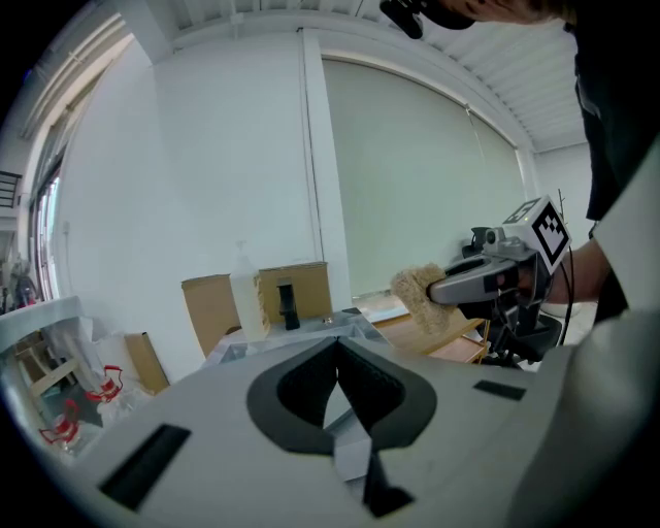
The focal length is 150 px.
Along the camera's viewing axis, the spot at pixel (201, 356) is 20.9 in out.
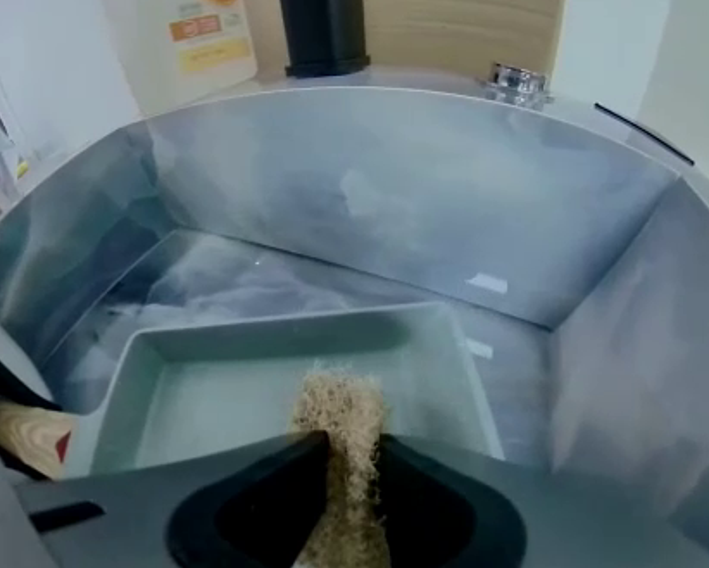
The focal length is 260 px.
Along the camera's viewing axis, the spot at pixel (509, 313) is 6.7 in out.
